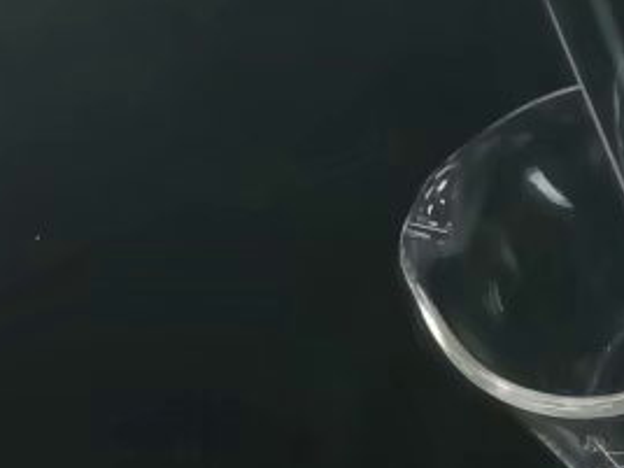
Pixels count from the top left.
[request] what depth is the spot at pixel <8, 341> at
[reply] Approx. 456 mm
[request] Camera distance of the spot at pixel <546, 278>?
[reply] Approx. 315 mm
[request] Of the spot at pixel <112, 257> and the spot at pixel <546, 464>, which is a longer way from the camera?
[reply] The spot at pixel <112, 257>
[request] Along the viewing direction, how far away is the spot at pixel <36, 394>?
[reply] Approx. 441 mm
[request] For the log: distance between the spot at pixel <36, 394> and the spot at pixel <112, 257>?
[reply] Approx. 49 mm
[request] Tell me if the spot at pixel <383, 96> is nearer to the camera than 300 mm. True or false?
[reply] False
